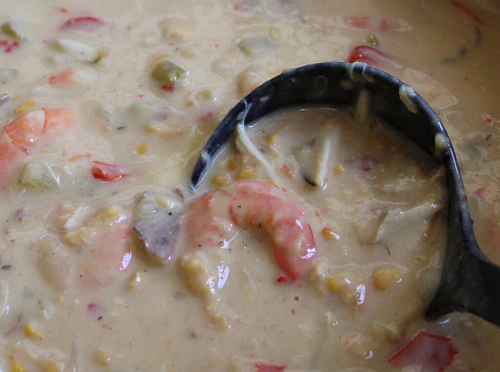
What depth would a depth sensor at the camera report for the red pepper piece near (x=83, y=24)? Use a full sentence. The red pepper piece near (x=83, y=24) lies at roughly 361mm from the camera.
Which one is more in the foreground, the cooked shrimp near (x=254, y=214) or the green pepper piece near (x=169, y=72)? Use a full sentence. Comparing how far the cooked shrimp near (x=254, y=214) and the green pepper piece near (x=169, y=72) are from the camera, the nearer is the cooked shrimp.
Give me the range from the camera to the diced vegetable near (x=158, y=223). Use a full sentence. The estimated depth of the diced vegetable near (x=158, y=223) from the camera is 293mm.
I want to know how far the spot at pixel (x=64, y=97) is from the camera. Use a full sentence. The spot at pixel (x=64, y=97) appears at a camera distance of 333mm.
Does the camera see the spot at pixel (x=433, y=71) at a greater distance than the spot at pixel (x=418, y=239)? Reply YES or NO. YES
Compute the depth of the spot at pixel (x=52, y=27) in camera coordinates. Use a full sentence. From where the picture was taken, the spot at pixel (x=52, y=27) is about 361mm away.
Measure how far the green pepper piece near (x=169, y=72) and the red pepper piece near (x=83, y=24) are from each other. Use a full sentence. The distance of the green pepper piece near (x=169, y=72) from the red pepper piece near (x=83, y=24) is about 54mm.
